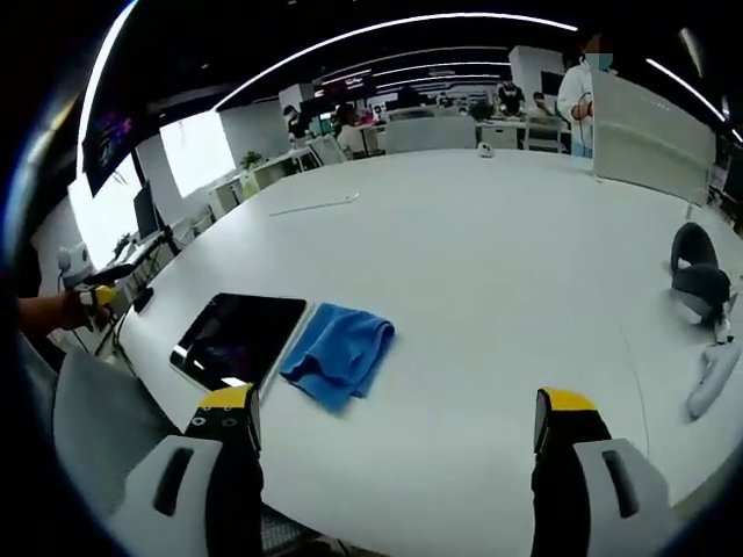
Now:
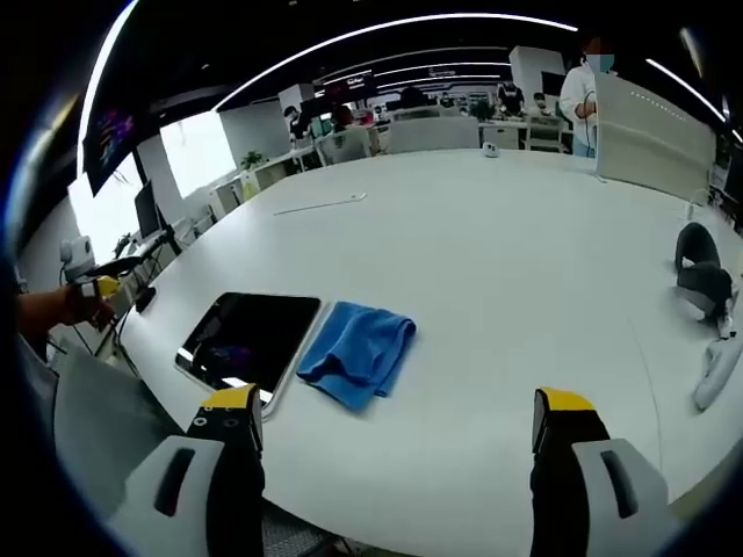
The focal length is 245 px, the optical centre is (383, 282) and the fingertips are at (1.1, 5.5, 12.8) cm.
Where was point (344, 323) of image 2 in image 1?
[325, 324]
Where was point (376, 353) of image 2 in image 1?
[355, 354]
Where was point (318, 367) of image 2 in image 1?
[298, 367]
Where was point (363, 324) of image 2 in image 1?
[344, 326]
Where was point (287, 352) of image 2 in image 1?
[274, 352]
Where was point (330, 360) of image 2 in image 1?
[308, 360]
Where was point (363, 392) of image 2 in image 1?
[341, 393]
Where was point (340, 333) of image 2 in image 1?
[319, 334]
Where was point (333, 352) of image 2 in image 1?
[311, 352]
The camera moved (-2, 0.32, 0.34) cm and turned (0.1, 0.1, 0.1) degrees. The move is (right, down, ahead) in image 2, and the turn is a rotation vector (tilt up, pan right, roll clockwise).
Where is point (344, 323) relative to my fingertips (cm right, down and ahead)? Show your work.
Match in image 1: (325, 324)
Lens distortion: too large to triangulate
Depth by eye ≈ 25.4 cm
Right of the camera ≈ -4.2 cm
Down from the camera ≈ 4.3 cm
Offset = (right, down, depth) - fingertips = (-4.2, 4.3, 25.4) - (1.1, 5.5, 12.8) = (-5.3, -1.2, 12.6) cm
Between the fingers? no
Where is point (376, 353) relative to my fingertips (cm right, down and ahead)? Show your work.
Match in image 1: (355, 354)
Lens distortion: too large to triangulate
Depth by eye ≈ 21.9 cm
Right of the camera ≈ -0.7 cm
Down from the camera ≈ 6.5 cm
Offset = (right, down, depth) - fingertips = (-0.7, 6.5, 21.9) - (1.1, 5.5, 12.8) = (-1.8, 1.0, 9.1) cm
Between the fingers? no
